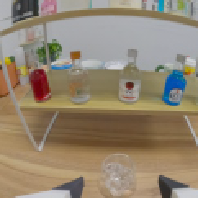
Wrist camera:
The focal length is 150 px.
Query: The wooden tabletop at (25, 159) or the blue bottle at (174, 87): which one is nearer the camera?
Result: The blue bottle
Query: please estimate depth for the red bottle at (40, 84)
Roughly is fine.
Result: 27 centimeters
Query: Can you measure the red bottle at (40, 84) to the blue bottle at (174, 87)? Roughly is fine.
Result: 26 centimeters
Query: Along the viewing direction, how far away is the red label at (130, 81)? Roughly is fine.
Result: 24 centimeters
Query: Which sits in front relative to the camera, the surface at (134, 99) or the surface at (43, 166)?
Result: The surface at (134, 99)
